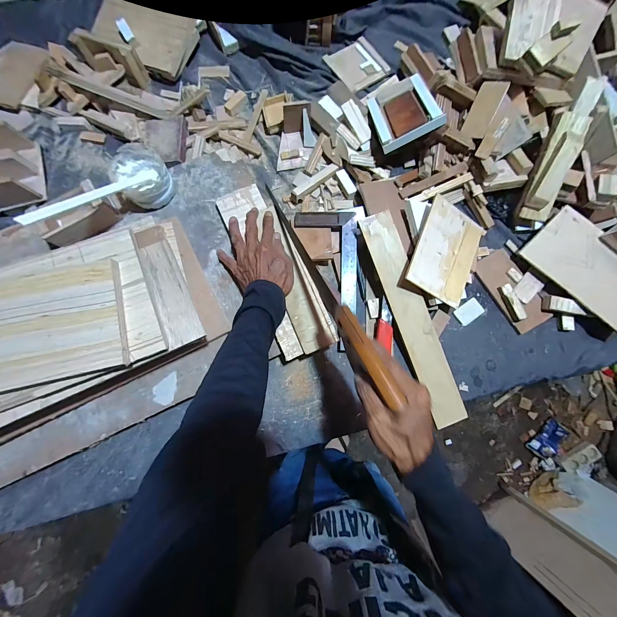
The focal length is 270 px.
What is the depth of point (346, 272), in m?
0.48
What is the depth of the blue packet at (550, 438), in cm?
113.0
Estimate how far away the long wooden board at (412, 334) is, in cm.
47.1
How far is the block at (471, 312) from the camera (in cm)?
50.4
